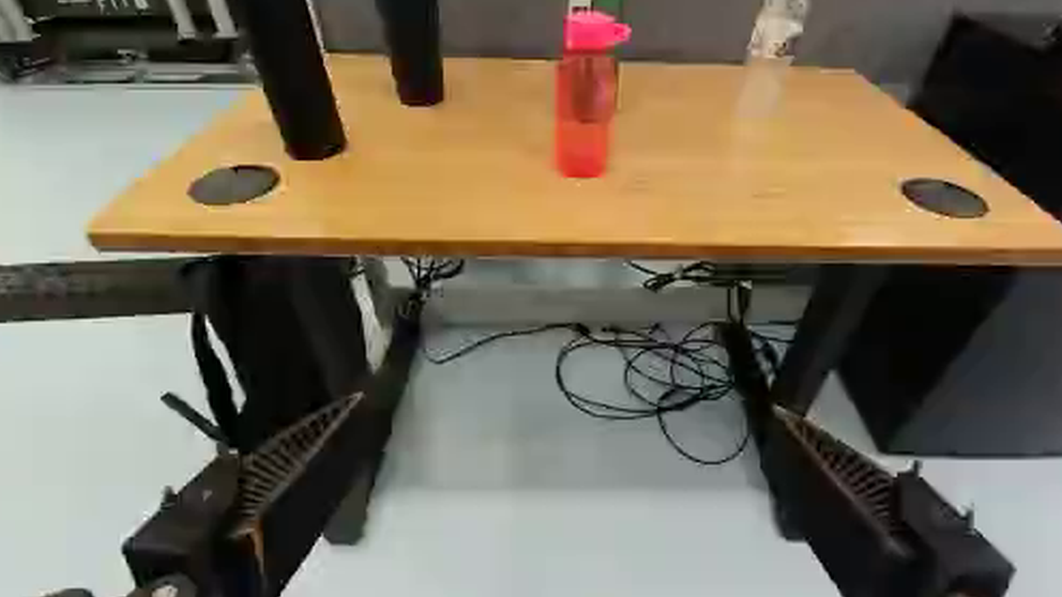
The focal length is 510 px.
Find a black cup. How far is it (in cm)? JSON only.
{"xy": [410, 37], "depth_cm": 70.2}
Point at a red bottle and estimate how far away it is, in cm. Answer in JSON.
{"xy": [583, 120], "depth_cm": 56.8}
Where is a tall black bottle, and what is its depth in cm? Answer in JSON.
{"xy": [281, 46], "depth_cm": 54.4}
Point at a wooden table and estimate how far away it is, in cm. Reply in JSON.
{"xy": [440, 210], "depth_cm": 55.2}
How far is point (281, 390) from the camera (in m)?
1.023
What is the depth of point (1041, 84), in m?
0.749
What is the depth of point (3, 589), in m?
0.860
